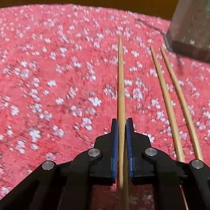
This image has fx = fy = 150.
* **the red floral tablecloth at (25, 86) depth:** 6 inches
* **range the red floral tablecloth at (25, 86) to the spot at (163, 16):** 57 inches
* **the wooden chopstick at (121, 83) depth estimate:** 7 inches
* **Distance (the wooden chopstick at (121, 83), the spot at (133, 33)):** 5 inches
